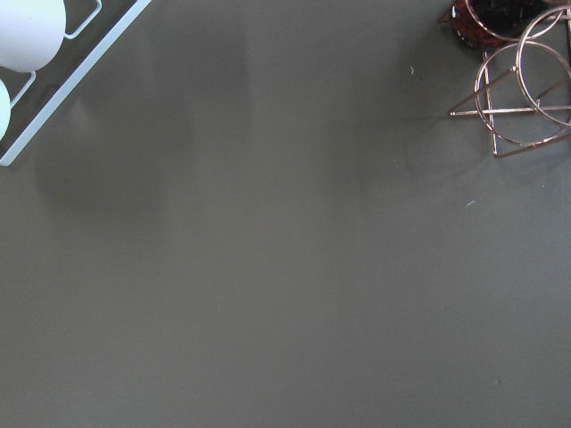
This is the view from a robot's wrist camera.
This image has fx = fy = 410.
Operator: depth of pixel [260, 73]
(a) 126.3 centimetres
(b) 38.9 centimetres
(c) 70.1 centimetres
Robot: (b) 38.9 centimetres
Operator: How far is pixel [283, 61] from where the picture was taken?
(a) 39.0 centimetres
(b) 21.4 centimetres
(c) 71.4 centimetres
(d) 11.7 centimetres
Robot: (a) 39.0 centimetres
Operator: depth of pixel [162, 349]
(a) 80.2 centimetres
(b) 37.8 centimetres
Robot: (b) 37.8 centimetres
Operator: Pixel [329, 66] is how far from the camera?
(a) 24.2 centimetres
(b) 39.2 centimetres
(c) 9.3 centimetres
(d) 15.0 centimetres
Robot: (b) 39.2 centimetres
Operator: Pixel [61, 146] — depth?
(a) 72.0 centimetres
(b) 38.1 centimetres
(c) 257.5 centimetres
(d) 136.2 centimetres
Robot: (b) 38.1 centimetres
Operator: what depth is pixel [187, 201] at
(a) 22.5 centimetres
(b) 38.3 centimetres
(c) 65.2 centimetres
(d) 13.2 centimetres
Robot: (b) 38.3 centimetres
